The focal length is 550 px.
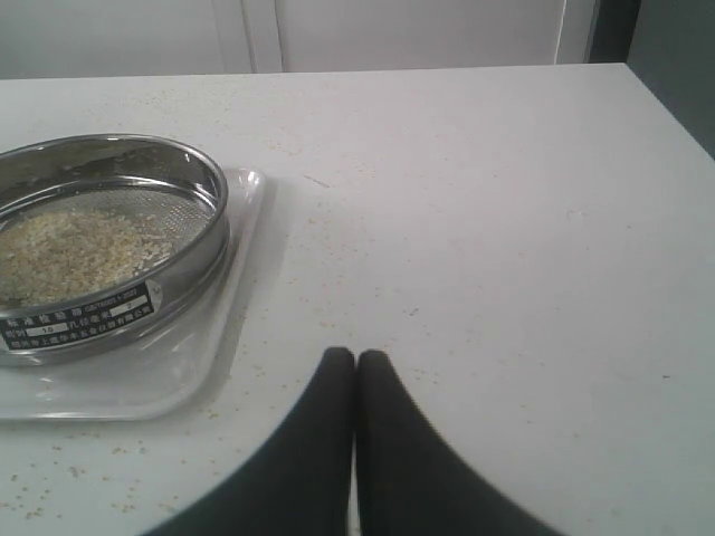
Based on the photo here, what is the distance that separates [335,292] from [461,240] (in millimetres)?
108

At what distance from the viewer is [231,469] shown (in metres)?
0.285

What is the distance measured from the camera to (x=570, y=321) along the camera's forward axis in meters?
0.350

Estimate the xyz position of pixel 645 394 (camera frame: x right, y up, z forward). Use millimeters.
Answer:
(161, -87, 306)

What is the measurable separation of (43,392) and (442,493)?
328mm

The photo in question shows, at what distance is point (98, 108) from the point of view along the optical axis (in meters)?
0.647

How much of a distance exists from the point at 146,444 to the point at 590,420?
23.7 centimetres

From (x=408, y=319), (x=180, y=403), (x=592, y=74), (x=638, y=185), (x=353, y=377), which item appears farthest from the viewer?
(x=592, y=74)

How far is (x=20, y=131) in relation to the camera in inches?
23.90

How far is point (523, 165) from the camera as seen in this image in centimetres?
49.8

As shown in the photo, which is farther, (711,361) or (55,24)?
(55,24)

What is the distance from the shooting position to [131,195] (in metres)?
0.469

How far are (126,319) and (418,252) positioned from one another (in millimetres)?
204

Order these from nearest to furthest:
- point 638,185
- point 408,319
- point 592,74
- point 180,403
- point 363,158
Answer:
point 180,403 < point 408,319 < point 638,185 < point 363,158 < point 592,74

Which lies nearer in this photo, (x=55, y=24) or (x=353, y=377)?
(x=353, y=377)

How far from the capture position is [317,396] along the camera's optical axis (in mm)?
94

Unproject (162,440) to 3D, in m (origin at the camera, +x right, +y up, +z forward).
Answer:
(-0.102, -0.110, 0.300)

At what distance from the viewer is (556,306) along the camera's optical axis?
0.361 metres

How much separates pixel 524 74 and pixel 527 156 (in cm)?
19.5

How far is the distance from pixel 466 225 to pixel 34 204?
352mm

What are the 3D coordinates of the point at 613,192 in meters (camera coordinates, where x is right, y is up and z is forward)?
(0.216, 0.037, 0.458)

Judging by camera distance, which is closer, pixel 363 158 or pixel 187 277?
pixel 187 277

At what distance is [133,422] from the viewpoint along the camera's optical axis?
0.310 metres
